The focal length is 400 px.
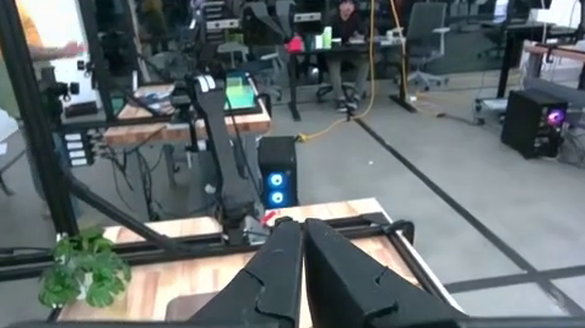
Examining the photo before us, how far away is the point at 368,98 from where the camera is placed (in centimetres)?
520.6

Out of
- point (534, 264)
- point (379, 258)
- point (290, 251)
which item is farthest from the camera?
point (534, 264)

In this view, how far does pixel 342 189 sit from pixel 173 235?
2.148 metres

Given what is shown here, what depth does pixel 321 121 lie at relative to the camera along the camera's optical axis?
180.53 inches

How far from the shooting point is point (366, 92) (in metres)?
5.317

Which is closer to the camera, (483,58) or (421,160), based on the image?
(421,160)

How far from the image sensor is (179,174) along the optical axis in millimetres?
3063

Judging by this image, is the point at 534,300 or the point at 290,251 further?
the point at 534,300

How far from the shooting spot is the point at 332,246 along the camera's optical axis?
0.283 ft

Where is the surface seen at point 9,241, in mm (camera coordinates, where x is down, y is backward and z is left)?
(502, -2451, 1829)

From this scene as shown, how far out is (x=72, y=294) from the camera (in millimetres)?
714

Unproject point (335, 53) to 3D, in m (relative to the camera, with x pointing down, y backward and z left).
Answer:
(-1.266, -4.612, -0.483)

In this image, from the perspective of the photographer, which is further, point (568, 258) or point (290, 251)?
point (568, 258)

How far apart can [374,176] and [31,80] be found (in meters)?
2.779

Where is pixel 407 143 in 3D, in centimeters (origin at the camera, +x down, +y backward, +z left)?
(-19.3, -388.4, -109.6)

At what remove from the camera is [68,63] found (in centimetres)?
196.3

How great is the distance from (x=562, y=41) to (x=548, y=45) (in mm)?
269

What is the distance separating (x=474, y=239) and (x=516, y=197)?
27.19 inches

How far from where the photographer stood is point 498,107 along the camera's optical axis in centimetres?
430.8

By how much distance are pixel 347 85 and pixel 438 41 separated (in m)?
1.370

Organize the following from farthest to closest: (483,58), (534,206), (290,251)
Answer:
(483,58) > (534,206) > (290,251)

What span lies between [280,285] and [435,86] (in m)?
6.011

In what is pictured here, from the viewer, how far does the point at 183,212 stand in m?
2.524
